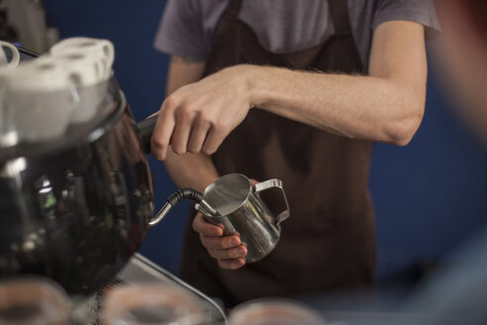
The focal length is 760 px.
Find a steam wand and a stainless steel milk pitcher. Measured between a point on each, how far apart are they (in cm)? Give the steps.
Steam wand: pixel (179, 198), depth ≈ 98.2 cm
Stainless steel milk pitcher: pixel (245, 212), depth ≈ 103.9 cm
Gap in the image plane ≈ 8.8 cm
Depth gap = 103.9 − 98.2 = 5.7 cm
Distance = √(gap in the image plane² + depth gap²) = √(8.8² + 5.7²) = 10.5 cm
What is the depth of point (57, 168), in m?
0.764
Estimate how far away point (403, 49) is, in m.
1.312
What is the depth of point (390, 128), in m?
1.266
